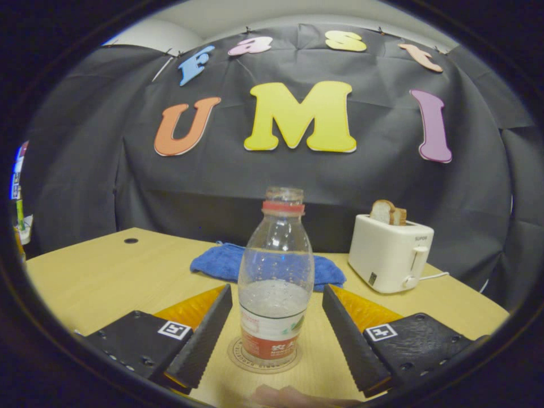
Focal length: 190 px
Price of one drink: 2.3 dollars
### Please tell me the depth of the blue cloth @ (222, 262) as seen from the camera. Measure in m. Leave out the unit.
0.375

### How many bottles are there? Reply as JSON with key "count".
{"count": 1}

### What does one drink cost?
2.3 dollars

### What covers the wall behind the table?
The wall is covered with a black, wrinkled sheet.

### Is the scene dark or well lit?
Well lit

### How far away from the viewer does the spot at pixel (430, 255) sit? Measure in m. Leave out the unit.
0.413

